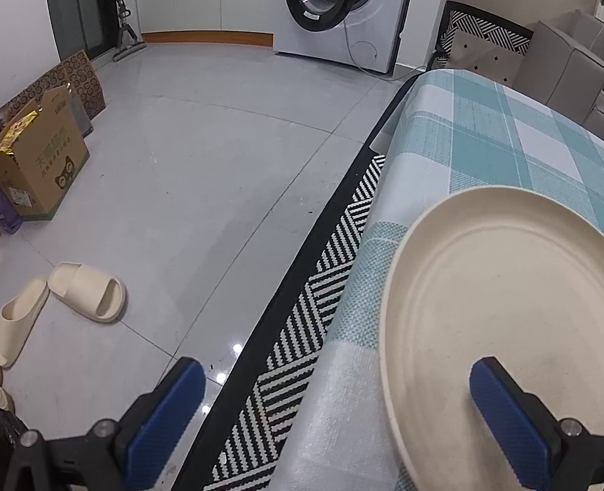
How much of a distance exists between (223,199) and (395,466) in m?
0.79

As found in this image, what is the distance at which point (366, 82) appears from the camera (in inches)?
50.46

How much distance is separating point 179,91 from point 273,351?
1214mm

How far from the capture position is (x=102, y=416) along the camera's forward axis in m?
0.47

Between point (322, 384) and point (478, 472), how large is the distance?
0.251 ft

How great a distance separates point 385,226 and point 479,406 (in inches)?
4.13

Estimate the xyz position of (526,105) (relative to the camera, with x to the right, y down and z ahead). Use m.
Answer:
(0.284, -0.190, 0.307)

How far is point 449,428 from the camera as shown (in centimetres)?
10.0

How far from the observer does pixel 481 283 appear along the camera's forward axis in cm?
13.9

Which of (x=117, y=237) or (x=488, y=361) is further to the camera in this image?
(x=117, y=237)

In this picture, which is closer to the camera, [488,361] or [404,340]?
[488,361]

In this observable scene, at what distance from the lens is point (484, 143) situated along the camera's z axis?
0.758 feet

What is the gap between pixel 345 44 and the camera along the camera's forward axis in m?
1.27

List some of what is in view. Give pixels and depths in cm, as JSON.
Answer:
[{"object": "table", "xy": [495, 141], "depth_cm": 23.6}]

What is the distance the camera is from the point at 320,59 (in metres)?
1.43

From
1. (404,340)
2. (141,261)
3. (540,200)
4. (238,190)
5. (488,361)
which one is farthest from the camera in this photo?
(238,190)

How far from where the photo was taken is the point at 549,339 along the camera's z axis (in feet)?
0.40

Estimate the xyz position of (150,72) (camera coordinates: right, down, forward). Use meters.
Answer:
(-0.849, -0.945, 1.404)
